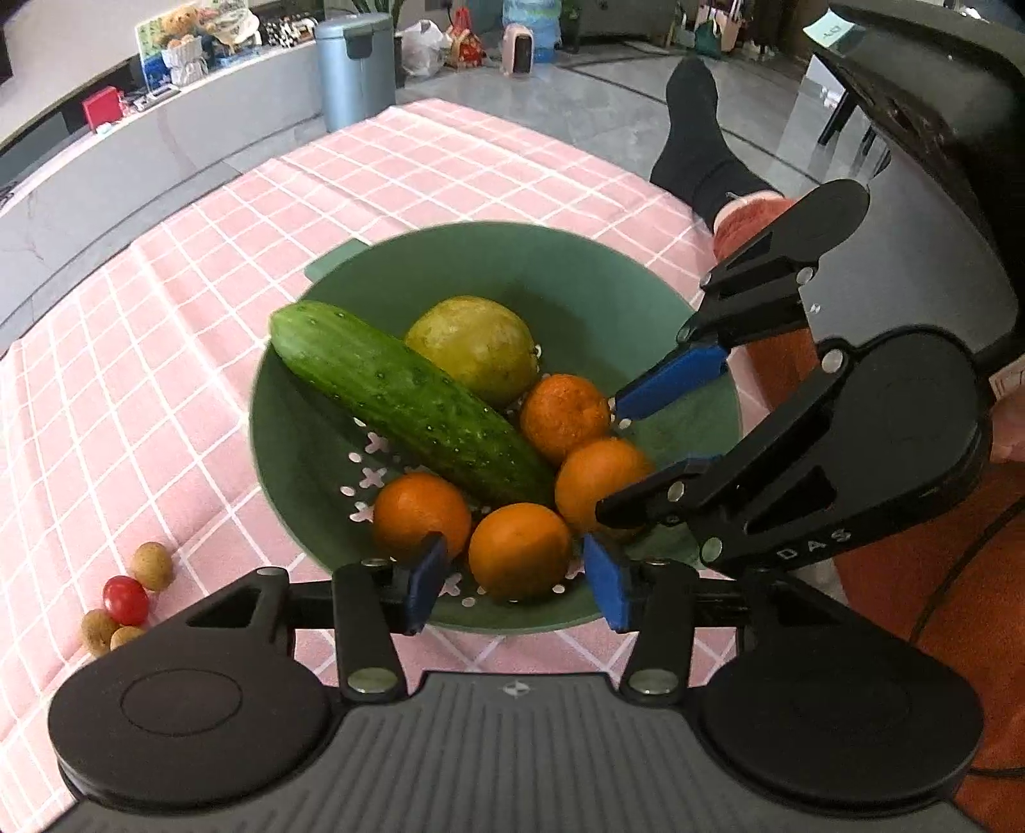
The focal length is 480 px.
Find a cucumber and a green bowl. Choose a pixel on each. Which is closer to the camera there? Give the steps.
Cucumber: pixel (353, 362), depth ≈ 16.8 cm
Green bowl: pixel (603, 319), depth ≈ 24.2 cm
Depths: 16.8 < 24.2
Answer: cucumber
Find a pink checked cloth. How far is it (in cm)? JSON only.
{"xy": [126, 391], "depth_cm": 24.1}
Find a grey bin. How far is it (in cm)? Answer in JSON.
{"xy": [357, 44], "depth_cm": 96.8}
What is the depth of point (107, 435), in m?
0.224
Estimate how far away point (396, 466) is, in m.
0.227
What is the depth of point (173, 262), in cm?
30.9
